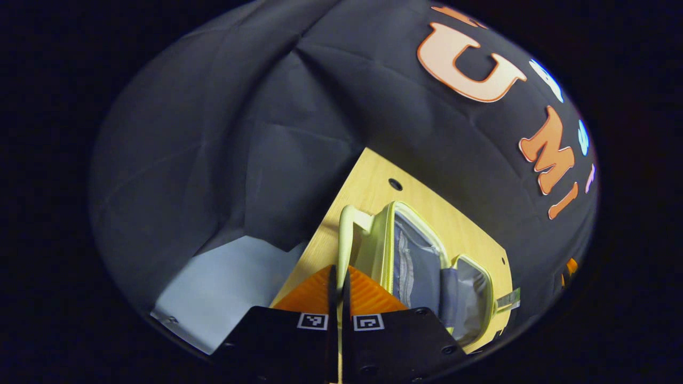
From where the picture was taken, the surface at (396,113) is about 49 cm away.
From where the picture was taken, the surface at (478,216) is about 62 cm away.
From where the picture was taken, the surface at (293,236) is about 85 cm away.
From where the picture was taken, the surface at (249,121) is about 43 cm away.
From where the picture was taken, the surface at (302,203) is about 72 cm away.
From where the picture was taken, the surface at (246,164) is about 55 cm away.
